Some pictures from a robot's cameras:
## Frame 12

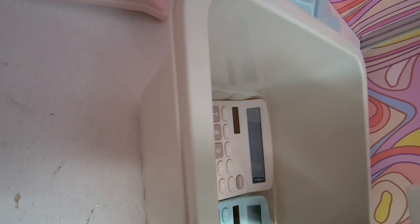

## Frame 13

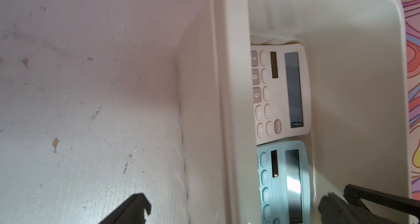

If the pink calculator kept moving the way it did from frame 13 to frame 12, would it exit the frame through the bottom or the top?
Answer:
the bottom
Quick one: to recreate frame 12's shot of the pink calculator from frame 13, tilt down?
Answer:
no
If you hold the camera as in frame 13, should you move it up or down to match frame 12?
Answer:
up
